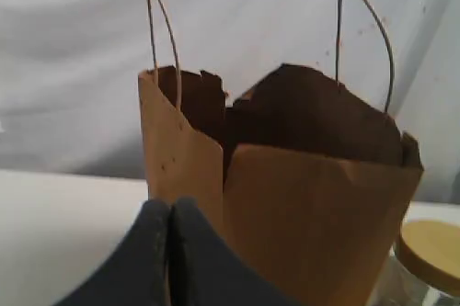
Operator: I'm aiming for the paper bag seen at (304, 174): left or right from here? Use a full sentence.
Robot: To grasp the paper bag seen at (304, 174), the jaws have to slide right.
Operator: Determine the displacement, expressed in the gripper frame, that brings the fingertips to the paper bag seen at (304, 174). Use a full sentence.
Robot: In the end effector's own frame, reaching the paper bag seen at (304, 174) takes a move of 3.9 inches right, 2.9 inches down and 7.7 inches forward.
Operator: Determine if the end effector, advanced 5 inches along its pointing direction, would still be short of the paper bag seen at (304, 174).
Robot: yes
